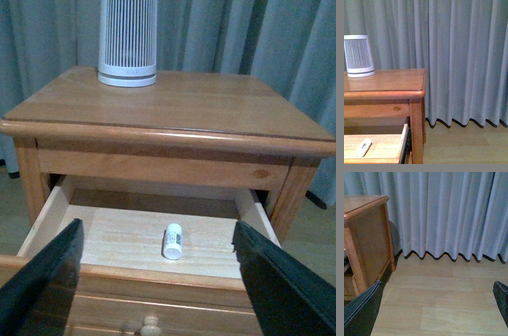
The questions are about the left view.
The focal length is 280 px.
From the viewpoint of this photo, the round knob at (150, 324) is 31.7 centimeters away.
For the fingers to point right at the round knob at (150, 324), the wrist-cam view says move down.
